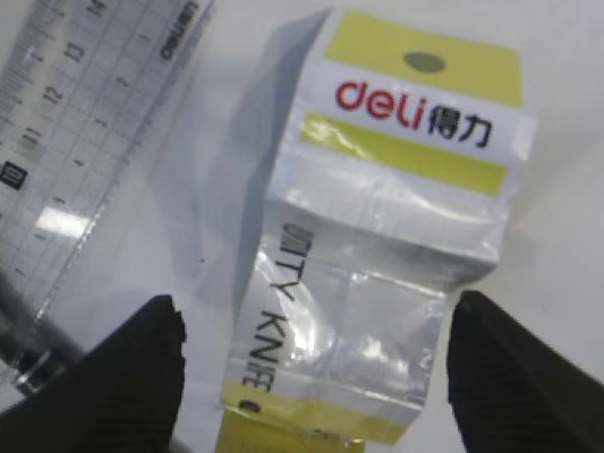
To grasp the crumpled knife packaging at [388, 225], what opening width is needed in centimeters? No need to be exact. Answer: 4 cm
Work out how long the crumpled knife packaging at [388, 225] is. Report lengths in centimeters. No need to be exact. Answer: 8 cm
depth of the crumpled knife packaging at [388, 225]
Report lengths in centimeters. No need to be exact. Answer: 9 cm
